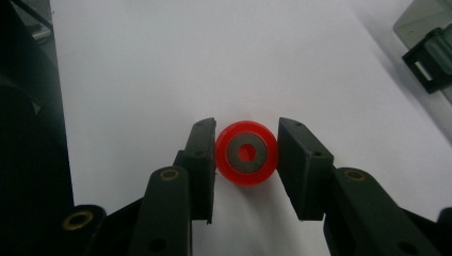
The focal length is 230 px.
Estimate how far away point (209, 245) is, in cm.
11.5
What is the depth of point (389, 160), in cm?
12.3
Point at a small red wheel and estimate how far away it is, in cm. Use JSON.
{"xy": [246, 145], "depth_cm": 8.9}
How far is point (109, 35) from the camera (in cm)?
16.1
